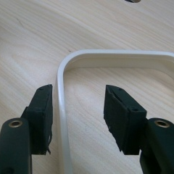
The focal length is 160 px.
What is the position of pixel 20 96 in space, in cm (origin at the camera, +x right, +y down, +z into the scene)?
(-7.2, 1.0, 16.4)

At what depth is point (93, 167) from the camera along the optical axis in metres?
0.146

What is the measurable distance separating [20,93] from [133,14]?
25.3cm

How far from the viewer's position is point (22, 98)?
0.162 metres

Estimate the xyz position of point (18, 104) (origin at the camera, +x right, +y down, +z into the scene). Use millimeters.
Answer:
(-72, 18, 158)

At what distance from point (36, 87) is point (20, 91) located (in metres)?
0.018

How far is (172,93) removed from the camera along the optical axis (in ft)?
0.716

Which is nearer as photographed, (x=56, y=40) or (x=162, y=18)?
(x=56, y=40)

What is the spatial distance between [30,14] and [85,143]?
0.207 meters

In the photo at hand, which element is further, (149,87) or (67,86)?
(149,87)

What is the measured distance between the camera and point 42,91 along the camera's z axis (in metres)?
0.090

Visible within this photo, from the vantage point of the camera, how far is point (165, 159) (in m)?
0.054

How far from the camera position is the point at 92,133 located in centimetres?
16.3

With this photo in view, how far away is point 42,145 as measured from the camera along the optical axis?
74 mm

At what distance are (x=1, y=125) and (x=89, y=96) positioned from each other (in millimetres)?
99

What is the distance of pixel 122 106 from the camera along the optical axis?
0.264 ft

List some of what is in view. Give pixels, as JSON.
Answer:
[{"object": "ring", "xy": [132, 57]}]

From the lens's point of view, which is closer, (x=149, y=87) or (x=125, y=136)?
(x=125, y=136)
